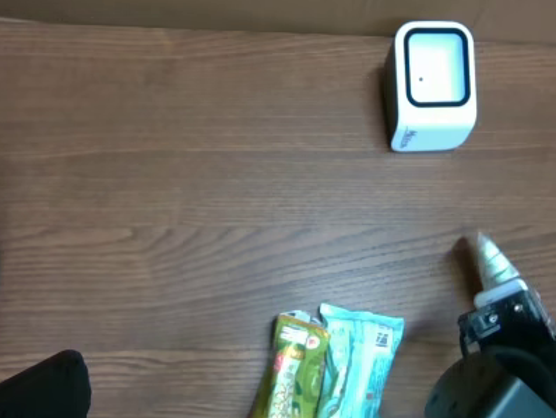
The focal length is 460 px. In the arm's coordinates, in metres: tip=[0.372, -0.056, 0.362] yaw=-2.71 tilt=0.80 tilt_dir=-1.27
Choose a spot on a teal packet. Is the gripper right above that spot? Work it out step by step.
Teal packet: pixel (365, 333)
Spot straight below the gripper: (266, 373)
Offset right in the image ≈ 0.095 m
Offset up in the image ≈ 0.039 m
Image right, in the arm's axes = (cos(yaw), sin(yaw)) = (cos(-2.71), sin(-2.71)) = (-0.908, -0.418)
Image up, in the arm's axes = (-sin(yaw), cos(yaw)) = (0.418, -0.908)
Move = offset right × image right + offset up × image up = 0.095 × (-0.908, -0.418) + 0.039 × (0.418, -0.908) = (-0.070, -0.075) m
Goal = tip + move = (0.372, -0.056) + (-0.070, -0.075) = (0.302, -0.131) m
Distance to move = √((-0.070)² + (-0.075)²) = 0.103 m
Lined up (within 0.02 m)? 0.103 ≥ 0.02, so no
